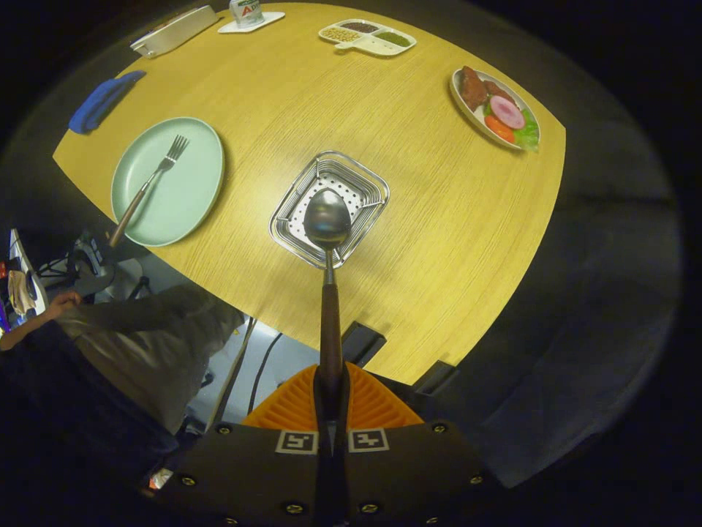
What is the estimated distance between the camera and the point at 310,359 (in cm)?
107.3

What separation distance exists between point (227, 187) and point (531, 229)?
1.586 ft

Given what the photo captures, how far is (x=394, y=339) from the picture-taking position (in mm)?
333

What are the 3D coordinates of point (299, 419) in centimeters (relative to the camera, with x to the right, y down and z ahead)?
(-1.9, 7.3, 7.6)

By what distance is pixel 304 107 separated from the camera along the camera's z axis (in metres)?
0.257

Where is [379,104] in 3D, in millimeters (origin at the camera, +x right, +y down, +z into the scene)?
(48, -259, 267)

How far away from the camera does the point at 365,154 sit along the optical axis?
28.0 cm

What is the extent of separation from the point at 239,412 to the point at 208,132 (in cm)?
159.9

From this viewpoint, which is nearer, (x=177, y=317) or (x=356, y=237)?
(x=356, y=237)

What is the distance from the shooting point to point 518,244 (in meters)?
0.331

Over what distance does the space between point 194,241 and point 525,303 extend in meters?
0.559

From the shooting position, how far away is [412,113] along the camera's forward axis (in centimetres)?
27.5

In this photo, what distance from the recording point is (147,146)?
0.218m

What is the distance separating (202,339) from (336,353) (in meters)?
0.564

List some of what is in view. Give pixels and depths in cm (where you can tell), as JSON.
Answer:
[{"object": "pale green plate", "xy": [196, 176], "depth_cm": 25.4}, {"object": "white divided tray", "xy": [368, 36]}, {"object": "spoon", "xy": [327, 219], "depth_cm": 20.6}, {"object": "wooden table", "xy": [438, 219], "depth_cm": 30.6}, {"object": "fork", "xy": [150, 184], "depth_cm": 24.2}, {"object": "blue cloth", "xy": [102, 102]}]

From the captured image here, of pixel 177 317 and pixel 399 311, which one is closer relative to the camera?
pixel 399 311

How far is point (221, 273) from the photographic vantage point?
0.293 metres

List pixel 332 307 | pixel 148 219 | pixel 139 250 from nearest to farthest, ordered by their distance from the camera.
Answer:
pixel 332 307 < pixel 148 219 < pixel 139 250
